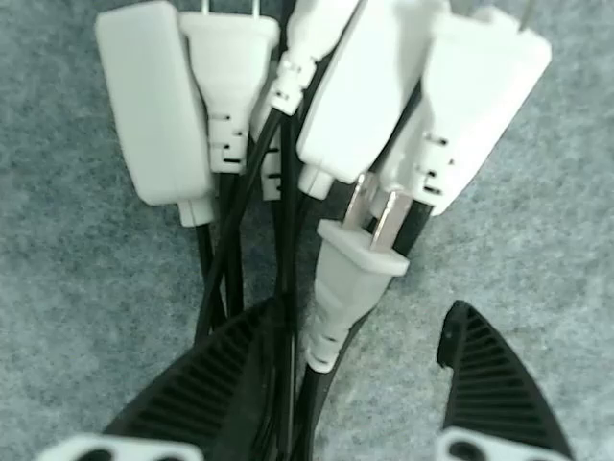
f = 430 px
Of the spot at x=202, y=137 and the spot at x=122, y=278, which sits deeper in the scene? The spot at x=122, y=278
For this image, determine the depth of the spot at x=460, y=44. ~0.092 m
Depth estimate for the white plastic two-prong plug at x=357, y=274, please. ~0.103 m
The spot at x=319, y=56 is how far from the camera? ~0.105 m
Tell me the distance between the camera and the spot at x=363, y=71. ~0.103 m
